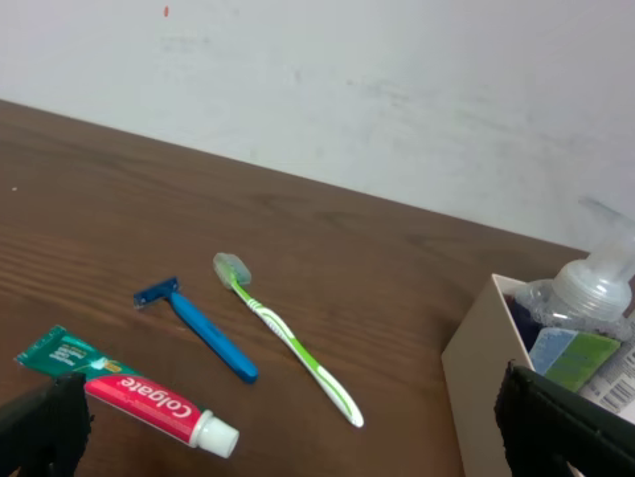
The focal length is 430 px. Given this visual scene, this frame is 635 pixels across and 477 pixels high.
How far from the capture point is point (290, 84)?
22.21 inches

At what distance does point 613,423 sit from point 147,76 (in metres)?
0.617

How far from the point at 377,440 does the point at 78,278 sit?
0.261 meters

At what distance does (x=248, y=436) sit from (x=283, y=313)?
123 mm

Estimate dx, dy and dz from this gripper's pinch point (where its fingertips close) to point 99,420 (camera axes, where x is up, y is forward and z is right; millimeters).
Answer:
(-75, 151, -122)

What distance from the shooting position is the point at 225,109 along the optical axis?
22.95 inches

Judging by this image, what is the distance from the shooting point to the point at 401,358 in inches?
14.42

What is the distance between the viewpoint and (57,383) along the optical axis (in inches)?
3.19

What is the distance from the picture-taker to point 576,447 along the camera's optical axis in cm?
7.4

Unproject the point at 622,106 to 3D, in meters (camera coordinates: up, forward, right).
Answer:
(0.166, 0.566, 0.382)

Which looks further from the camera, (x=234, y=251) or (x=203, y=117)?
(x=203, y=117)

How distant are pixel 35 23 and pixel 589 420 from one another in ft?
2.280

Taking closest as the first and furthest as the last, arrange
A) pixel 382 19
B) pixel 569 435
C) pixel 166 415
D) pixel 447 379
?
pixel 569 435
pixel 166 415
pixel 447 379
pixel 382 19

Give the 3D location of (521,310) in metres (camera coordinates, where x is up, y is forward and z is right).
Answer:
(-0.049, 0.303, 0.139)

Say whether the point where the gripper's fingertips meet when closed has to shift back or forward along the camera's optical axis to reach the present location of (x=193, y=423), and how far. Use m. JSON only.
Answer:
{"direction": "forward", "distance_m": 0.146}

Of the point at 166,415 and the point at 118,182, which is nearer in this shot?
the point at 166,415

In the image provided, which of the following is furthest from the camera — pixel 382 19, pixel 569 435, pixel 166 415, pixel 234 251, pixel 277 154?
pixel 277 154

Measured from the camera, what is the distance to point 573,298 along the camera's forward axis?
0.288 meters

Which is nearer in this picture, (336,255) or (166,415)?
(166,415)

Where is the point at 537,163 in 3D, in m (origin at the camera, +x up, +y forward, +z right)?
(0.102, 0.608, 0.299)

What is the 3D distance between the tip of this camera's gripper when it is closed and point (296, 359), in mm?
244

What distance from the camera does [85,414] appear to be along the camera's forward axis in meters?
0.092

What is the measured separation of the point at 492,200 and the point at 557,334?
0.376 meters

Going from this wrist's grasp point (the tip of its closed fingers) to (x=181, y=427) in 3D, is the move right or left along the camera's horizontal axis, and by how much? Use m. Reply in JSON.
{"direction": "left", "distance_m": 0.070}

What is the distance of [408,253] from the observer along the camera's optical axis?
1.708ft

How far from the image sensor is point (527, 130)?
58.5 centimetres

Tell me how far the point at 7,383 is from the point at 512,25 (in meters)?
0.606
